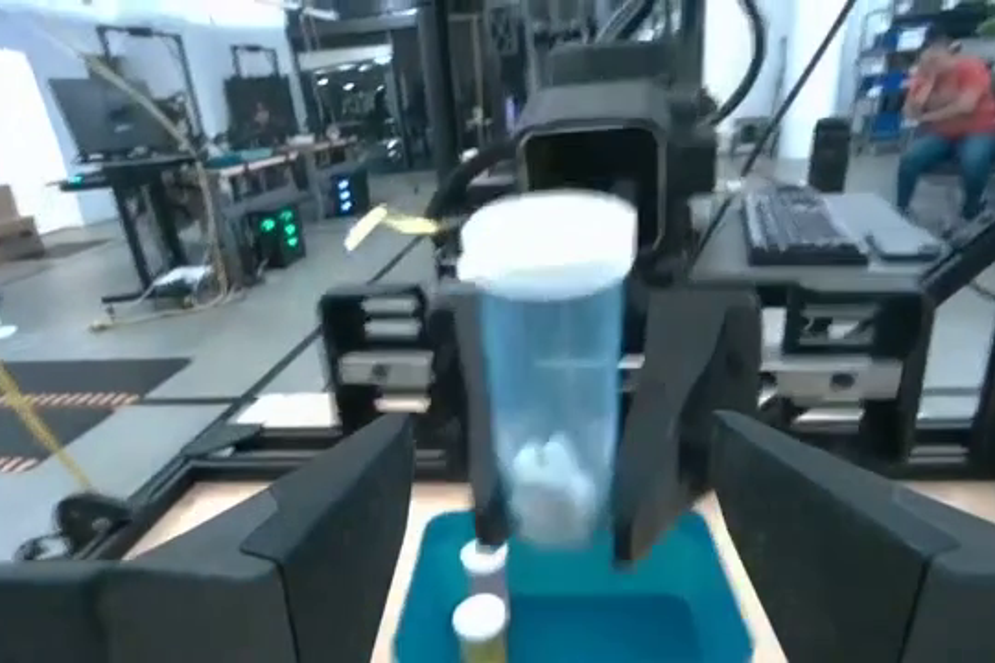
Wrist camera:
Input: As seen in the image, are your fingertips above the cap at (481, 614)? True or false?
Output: true
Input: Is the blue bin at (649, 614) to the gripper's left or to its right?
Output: right
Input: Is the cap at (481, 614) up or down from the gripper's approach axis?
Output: down
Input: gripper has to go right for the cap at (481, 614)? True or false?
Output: false
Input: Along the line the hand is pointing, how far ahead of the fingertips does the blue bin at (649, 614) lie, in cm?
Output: 21.2cm
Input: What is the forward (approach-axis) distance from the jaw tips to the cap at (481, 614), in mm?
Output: 161mm
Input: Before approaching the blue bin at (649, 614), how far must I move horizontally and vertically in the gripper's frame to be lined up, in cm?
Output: right 8.2cm, down 25.2cm
